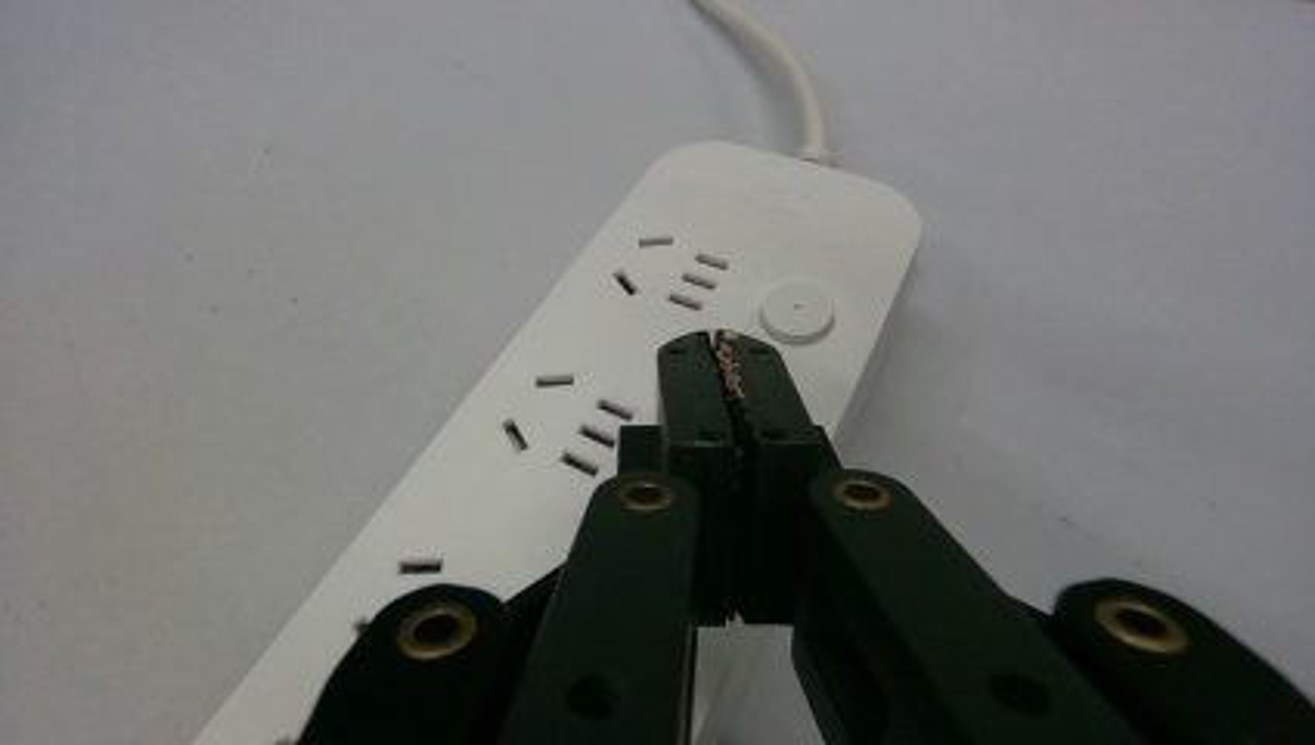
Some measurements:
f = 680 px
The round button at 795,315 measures 14 millimeters across.
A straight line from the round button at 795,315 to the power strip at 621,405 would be 40 millimeters long.
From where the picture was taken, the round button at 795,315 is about 136 millimeters away.
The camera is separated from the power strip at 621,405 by 129 millimeters.
